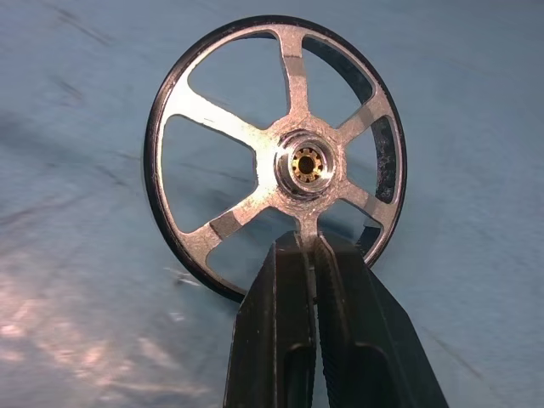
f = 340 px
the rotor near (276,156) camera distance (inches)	3.7
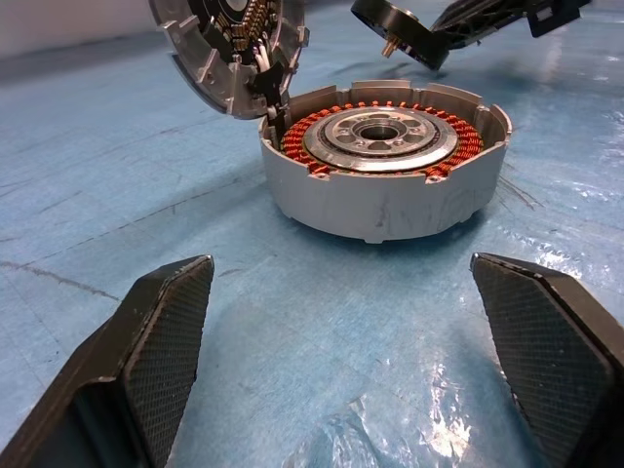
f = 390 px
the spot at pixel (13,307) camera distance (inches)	5.0
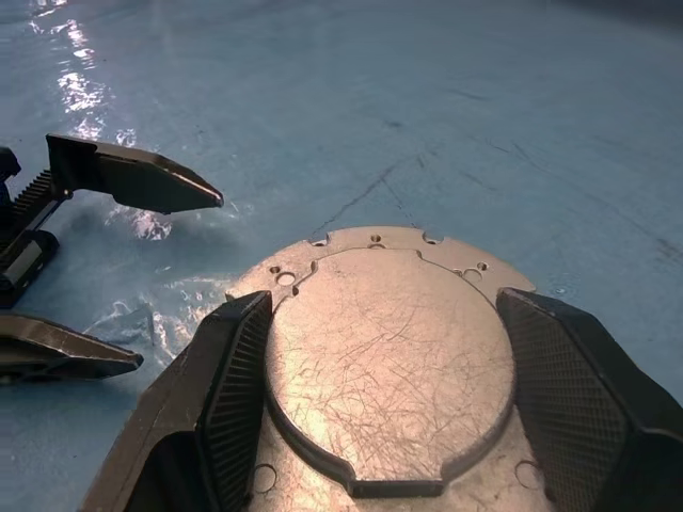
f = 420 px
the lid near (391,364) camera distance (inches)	3.6
